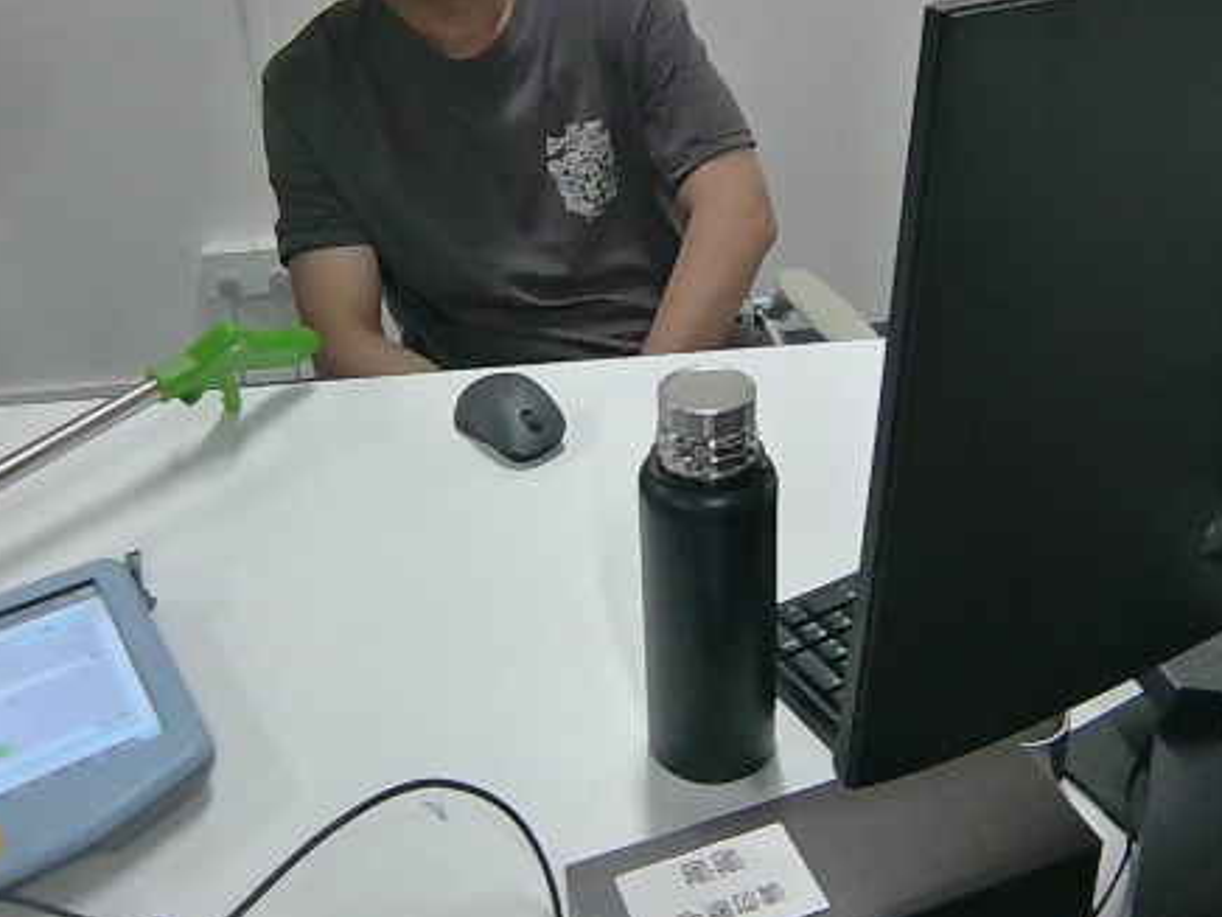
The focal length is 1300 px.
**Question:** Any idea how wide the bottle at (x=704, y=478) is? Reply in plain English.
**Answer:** 66 millimetres

